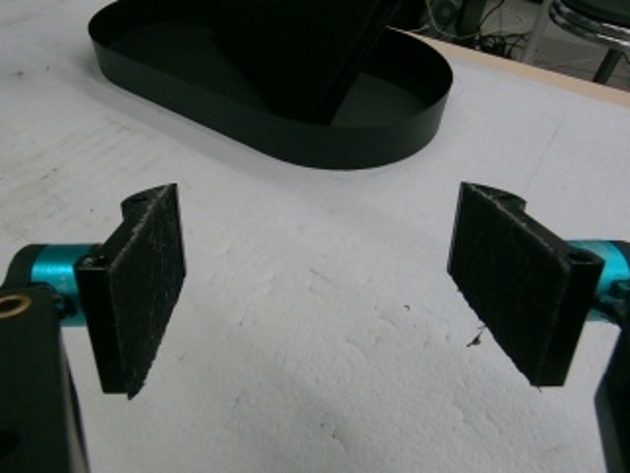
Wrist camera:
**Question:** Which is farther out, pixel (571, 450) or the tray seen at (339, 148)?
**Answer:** I'd go with the tray seen at (339, 148).

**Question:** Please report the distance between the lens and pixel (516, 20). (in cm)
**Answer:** It's roughly 214.0cm from the lens.

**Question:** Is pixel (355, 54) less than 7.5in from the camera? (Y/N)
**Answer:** N

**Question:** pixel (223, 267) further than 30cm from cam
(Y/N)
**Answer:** N

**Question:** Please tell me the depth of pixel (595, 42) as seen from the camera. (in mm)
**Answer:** That's 861mm.

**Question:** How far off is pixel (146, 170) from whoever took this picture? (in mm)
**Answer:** 250mm, roughly.

